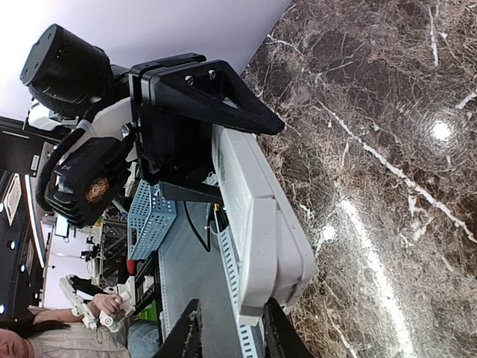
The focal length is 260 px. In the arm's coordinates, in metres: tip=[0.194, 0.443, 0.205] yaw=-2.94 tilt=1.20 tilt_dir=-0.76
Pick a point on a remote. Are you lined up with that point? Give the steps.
Remote: at (261, 216)
Spot straight below the gripper: (401, 280)
Error right in the image ~ 0.016 m (measured in the arm's xy plane; from this camera angle, the point appears left of the landing spot)
Error up in the image ~ 0.035 m
Image right, in the arm's axes = (cos(yaw), sin(yaw)) = (cos(-2.94), sin(-2.94)) = (-0.980, -0.200)
Image up, in the arm's axes = (-sin(yaw), cos(yaw)) = (0.200, -0.980)
Move = error right * image right + error up * image up = 0.016 * (-0.980, -0.200) + 0.035 * (0.200, -0.980) = (-0.009, -0.038) m
Target = tip + move = (0.194, 0.443) + (-0.009, -0.038) = (0.185, 0.405) m
Distance to move = sqrt((-0.009)**2 + (-0.038)**2) = 0.039 m
Lined up (within 0.02 m)? 0.039 >= 0.02, so no
